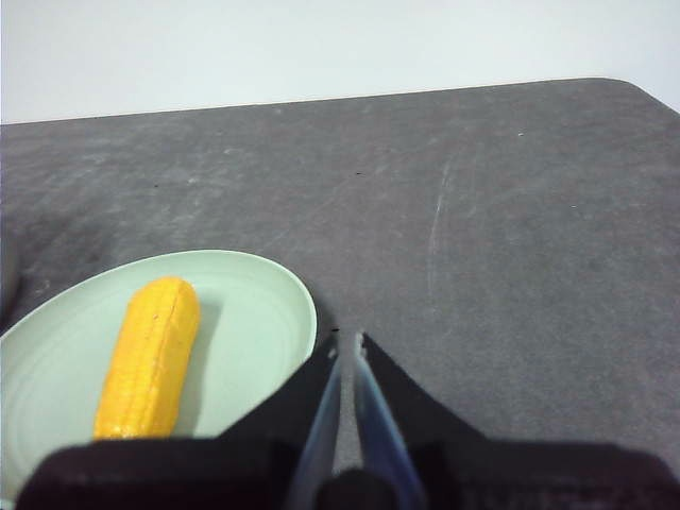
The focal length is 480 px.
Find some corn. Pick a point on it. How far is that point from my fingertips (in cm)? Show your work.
Where the fingertips would meet: at (348, 346), depth ≈ 13.4 cm
Corn: at (145, 379), depth ≈ 24.2 cm
Ahead = object depth - fingertip depth = 24.2 - 13.4 = 10.8 cm
Right of the fingertips ≈ -10.2 cm
Down from the fingertips ≈ 3.8 cm
Straight-line distance = √(ahead² + right² + down²) = √(10.8² + (-10.2)² + 3.8²) = 15.3 cm
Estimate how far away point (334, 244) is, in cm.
40.1
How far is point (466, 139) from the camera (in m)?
0.560
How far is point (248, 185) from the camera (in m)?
0.516
